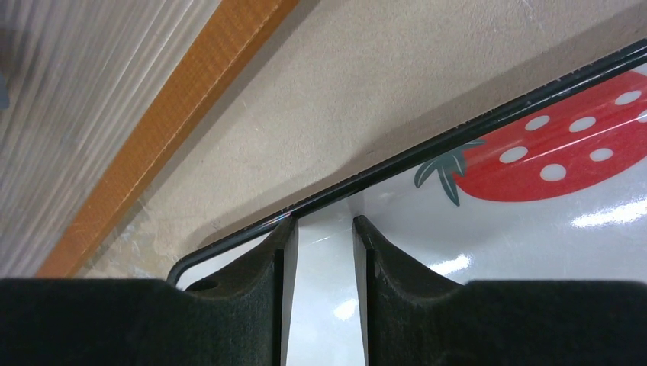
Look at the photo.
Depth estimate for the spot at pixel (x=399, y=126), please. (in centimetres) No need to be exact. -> 13 centimetres
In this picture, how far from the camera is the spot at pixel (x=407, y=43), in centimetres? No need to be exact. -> 12 centimetres
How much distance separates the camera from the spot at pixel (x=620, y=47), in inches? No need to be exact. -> 4 inches
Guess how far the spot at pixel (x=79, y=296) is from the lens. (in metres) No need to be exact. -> 0.03 metres
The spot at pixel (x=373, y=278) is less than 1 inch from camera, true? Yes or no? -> no
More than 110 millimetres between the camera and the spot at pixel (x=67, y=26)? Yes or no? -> yes
